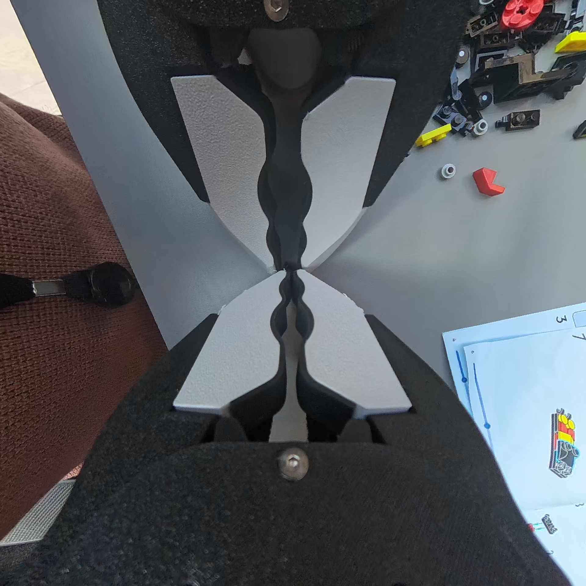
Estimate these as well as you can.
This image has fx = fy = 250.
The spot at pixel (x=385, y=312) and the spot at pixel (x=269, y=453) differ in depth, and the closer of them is the spot at pixel (x=269, y=453).
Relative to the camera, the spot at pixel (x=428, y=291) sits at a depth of 16 centimetres.
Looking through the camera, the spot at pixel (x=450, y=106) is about 14 centimetres away.
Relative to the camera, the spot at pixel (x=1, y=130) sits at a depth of 14 centimetres.
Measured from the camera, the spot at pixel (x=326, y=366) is 7 centimetres away.
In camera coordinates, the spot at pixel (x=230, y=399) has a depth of 6 centimetres.
